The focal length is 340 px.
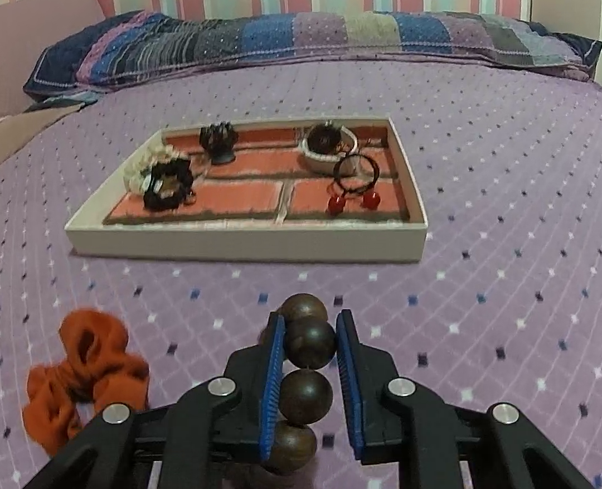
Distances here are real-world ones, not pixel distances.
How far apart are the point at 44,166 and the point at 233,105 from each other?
1.327ft

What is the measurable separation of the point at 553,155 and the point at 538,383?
0.393 metres

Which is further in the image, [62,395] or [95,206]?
[95,206]

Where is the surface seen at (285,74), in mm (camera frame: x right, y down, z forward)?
(-41, -437, 812)

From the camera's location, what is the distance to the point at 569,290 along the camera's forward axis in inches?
8.60

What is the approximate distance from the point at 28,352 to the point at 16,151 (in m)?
0.779

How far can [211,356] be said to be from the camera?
20.9cm

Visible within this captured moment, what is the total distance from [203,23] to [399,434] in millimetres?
1599

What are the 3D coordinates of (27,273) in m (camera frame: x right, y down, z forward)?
(-0.293, 0.033, 0.283)

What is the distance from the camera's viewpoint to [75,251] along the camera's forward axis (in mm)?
310

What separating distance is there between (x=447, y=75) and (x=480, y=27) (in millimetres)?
411

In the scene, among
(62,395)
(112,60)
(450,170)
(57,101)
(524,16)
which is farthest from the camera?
(524,16)

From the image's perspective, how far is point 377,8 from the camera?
132.9cm

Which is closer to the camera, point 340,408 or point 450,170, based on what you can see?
point 340,408

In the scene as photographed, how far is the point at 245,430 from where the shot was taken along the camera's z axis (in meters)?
0.065

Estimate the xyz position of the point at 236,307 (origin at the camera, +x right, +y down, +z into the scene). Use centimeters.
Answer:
(-4.6, 4.5, 24.2)

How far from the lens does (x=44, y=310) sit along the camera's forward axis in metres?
0.243

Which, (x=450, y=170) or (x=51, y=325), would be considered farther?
(x=450, y=170)

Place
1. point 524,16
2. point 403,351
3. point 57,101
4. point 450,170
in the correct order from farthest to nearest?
point 524,16, point 57,101, point 450,170, point 403,351

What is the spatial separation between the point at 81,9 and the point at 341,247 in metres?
1.942

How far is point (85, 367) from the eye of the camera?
0.155 meters

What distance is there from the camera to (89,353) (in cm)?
15.8

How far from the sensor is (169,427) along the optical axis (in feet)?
0.194
